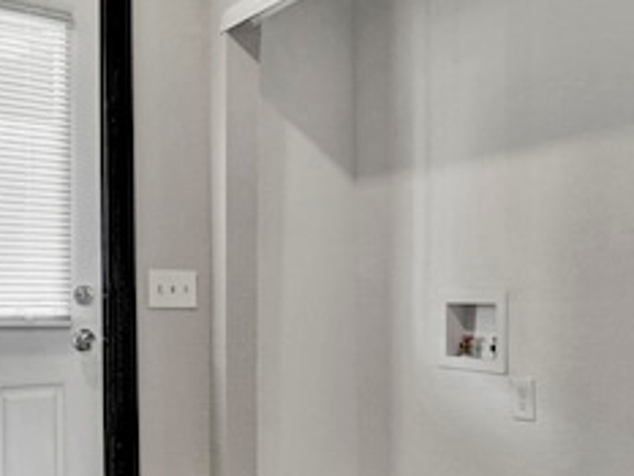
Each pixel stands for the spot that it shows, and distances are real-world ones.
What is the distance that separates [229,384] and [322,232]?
28.1 inches

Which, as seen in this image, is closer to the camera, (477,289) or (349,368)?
(477,289)

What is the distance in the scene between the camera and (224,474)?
262 cm

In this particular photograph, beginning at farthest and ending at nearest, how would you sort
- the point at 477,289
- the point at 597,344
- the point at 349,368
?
the point at 349,368, the point at 477,289, the point at 597,344

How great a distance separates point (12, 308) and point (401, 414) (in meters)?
1.39

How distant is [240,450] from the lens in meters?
2.65

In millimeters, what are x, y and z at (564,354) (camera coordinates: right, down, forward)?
(704, 338, 2261)

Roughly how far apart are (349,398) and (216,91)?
1246mm

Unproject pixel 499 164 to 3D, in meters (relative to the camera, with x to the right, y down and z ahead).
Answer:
(0.57, -0.22, 2.53)

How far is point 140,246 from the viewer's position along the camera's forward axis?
2.60 metres

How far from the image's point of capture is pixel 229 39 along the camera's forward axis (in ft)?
8.96

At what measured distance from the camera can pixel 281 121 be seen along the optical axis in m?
2.97

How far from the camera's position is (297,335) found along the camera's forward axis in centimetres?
295

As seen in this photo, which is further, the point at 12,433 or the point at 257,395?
the point at 257,395

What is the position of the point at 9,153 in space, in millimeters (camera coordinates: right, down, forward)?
(-925, -246, 2412)

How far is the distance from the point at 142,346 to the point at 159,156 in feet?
2.07

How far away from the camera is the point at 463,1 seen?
2714 millimetres

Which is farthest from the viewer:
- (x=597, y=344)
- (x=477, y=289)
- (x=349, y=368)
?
(x=349, y=368)

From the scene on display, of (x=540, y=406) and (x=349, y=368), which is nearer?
(x=540, y=406)

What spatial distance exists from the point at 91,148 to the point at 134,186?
18 centimetres

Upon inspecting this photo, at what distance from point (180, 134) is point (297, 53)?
601mm

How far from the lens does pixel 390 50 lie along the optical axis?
302 cm

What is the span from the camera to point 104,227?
2.55 meters
